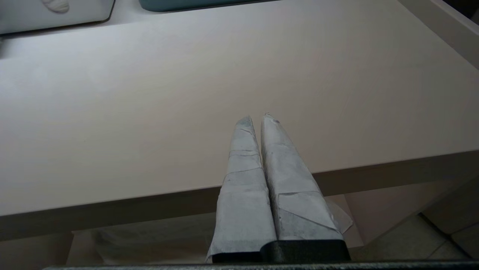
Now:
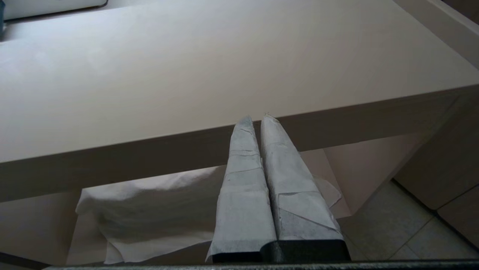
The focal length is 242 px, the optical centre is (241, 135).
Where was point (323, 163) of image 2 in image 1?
hidden
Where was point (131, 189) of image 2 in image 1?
hidden
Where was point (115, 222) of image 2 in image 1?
[113, 243]
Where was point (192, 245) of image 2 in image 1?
out of view
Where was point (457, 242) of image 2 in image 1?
out of view
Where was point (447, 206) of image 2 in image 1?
[463, 231]
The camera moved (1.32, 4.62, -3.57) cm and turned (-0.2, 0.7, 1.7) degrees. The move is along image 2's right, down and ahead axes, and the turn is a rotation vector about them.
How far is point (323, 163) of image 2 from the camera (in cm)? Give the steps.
Match in image 1: hidden, so can't triangulate
Depth ≈ 70.4 cm
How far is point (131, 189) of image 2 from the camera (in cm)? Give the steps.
Match in image 1: hidden, so can't triangulate
Depth ≈ 59.9 cm
